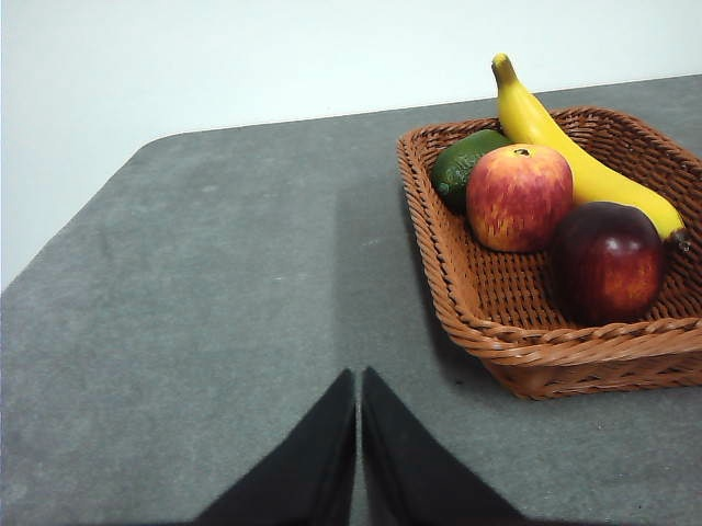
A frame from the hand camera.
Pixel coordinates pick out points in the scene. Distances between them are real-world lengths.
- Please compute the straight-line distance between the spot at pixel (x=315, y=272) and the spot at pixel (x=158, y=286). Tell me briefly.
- Close to 4.8 inches.
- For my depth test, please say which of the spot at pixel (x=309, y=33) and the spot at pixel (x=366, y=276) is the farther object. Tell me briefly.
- That would be the spot at pixel (x=309, y=33).
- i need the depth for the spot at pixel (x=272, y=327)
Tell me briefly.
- Around 13.0 inches.
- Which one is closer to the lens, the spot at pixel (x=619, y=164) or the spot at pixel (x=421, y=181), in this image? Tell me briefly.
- Going with the spot at pixel (x=421, y=181).
